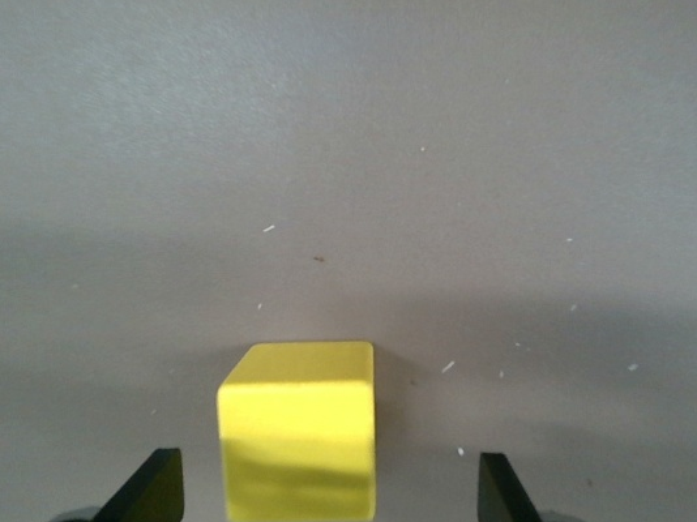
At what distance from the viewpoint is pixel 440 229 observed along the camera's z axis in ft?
0.64

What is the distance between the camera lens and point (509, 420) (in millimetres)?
202

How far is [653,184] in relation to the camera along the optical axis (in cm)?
18.6

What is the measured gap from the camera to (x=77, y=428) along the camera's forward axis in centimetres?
21.8

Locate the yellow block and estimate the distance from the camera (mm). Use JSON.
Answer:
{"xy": [298, 432], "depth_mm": 157}

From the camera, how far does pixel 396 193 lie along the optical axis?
7.66 inches

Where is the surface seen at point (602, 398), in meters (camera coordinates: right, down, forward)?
(0.103, 0.056, 0.197)

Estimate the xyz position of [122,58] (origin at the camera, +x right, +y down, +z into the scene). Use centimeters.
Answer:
(-8.6, -7.7, 19.7)

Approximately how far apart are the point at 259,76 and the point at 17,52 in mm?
94

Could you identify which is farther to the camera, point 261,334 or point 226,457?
point 261,334

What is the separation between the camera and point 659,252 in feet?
0.62

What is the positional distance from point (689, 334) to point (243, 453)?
17.4 centimetres

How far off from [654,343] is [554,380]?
0.137 feet

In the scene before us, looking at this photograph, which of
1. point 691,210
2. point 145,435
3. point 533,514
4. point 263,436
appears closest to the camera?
point 533,514

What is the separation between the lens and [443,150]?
0.19 m

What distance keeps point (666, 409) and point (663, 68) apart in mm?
132

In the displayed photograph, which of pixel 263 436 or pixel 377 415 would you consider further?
pixel 377 415

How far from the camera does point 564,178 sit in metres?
0.19
